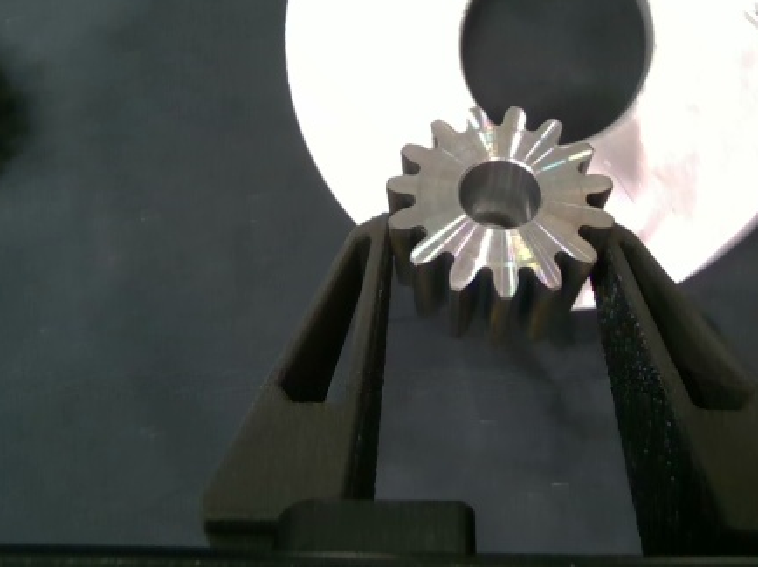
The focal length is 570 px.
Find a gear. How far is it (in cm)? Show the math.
Location: (537, 229)
Edge pixels: (390, 222), (612, 222)
Apparent span = 612 − 390 = 222 px
Actual span ≈ 4.2 cm
Depth = focal length × actual span ÷ apparent span = 570 × 4.2 ÷ 222 = 10.8 cm
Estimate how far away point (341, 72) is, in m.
0.145
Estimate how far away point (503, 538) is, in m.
0.173
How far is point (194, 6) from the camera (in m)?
0.151
